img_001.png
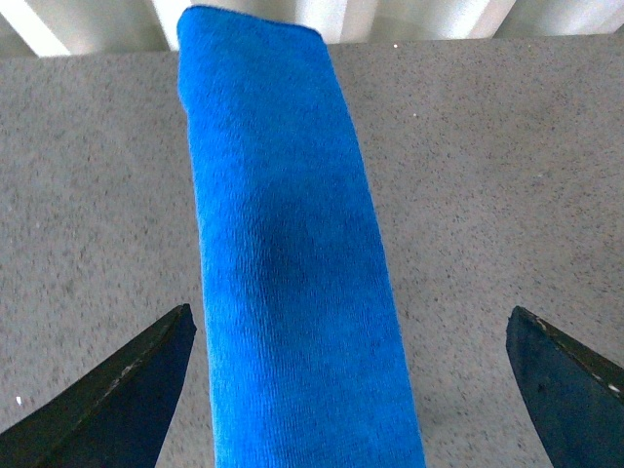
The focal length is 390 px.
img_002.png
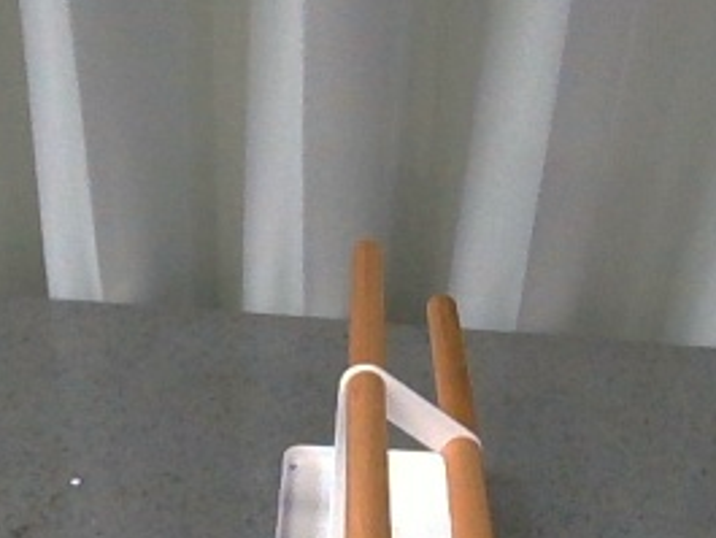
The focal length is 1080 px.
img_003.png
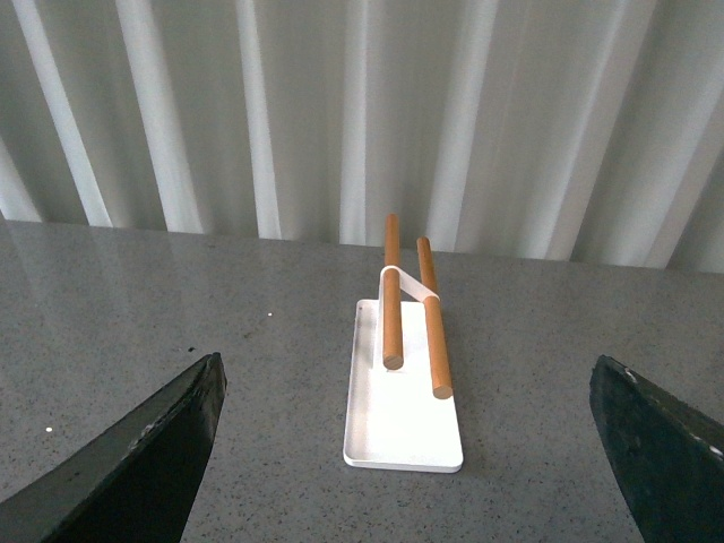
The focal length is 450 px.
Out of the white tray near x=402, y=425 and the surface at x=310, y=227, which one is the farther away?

surface at x=310, y=227

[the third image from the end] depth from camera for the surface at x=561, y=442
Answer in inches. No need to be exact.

3

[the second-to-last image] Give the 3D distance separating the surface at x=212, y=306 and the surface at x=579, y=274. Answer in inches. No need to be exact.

10

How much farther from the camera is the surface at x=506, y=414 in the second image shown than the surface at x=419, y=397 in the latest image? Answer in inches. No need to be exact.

8

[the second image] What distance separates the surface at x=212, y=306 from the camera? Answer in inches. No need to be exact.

32

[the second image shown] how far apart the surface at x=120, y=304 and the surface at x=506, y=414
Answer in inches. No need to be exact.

11

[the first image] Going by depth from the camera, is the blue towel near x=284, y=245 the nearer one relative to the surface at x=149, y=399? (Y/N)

N

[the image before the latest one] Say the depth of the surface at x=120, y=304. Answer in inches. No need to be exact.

30

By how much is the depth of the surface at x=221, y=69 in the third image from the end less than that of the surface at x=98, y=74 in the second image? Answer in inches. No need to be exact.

18

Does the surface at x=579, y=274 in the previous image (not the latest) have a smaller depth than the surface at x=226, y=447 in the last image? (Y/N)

N

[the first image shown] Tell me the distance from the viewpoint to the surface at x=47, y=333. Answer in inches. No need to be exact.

12

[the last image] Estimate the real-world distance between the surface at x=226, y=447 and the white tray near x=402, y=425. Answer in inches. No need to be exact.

6

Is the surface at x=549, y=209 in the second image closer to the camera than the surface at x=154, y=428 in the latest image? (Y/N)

N

